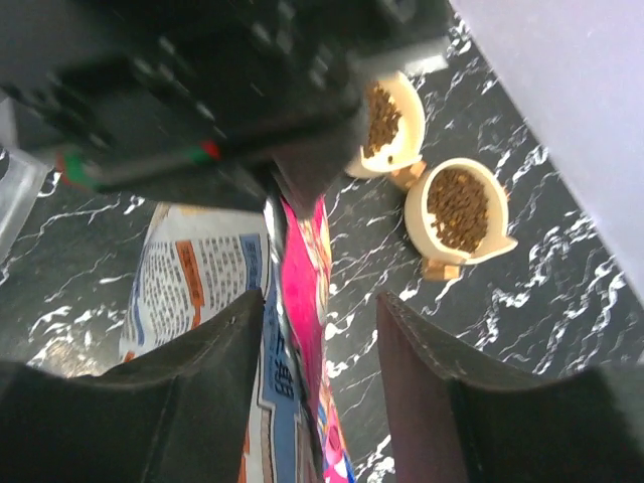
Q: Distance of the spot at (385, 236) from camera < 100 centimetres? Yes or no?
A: Yes.
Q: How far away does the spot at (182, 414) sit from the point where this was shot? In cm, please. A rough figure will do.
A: The spot at (182, 414) sits about 6 centimetres away.
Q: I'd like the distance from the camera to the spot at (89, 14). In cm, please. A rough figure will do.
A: The depth is 6 centimetres.
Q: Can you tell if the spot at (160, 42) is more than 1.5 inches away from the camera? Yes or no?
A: Yes.
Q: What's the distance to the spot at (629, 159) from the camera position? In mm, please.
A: Roughly 547 millimetres.
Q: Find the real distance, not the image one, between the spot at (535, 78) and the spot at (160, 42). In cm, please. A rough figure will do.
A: The distance is about 63 centimetres.
